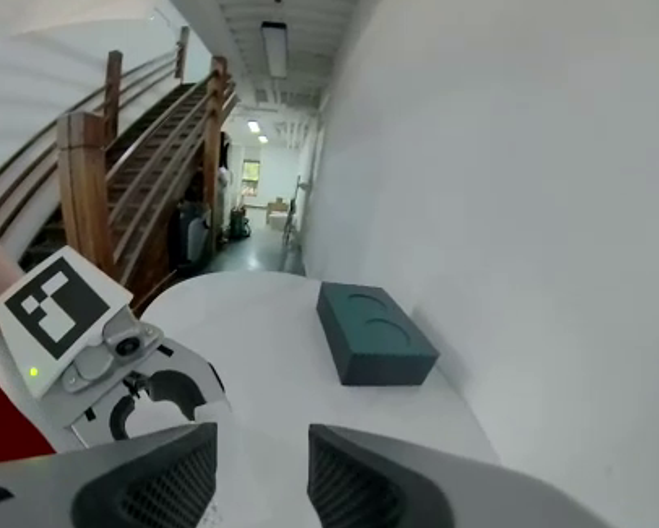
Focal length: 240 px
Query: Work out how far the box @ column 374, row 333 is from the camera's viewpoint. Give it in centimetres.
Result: 39.1
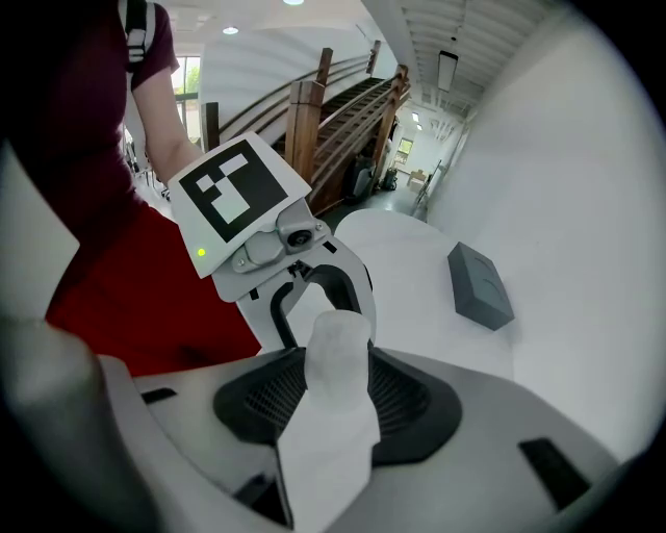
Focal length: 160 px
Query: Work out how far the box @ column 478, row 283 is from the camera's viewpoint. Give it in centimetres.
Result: 30.1
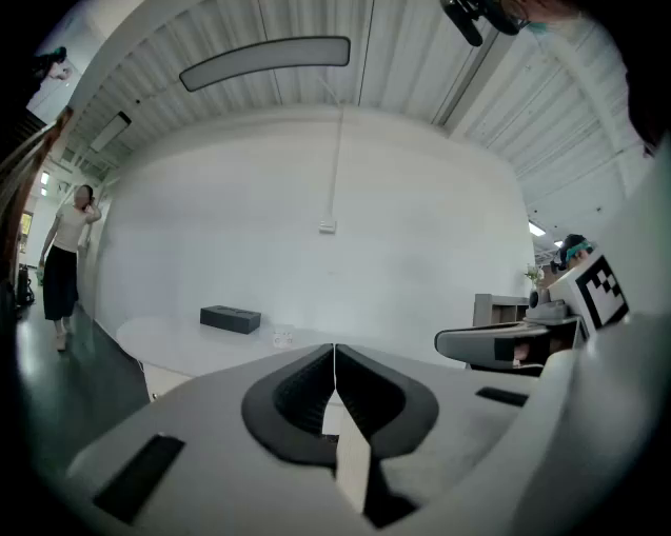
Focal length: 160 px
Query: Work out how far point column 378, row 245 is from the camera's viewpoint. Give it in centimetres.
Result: 89.6
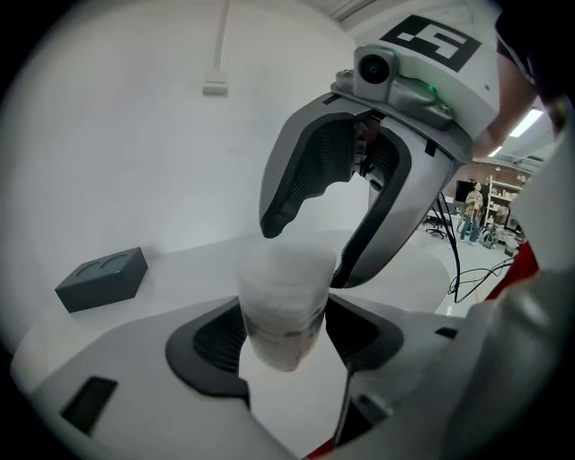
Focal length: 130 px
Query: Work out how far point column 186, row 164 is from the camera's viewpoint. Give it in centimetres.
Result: 35.7
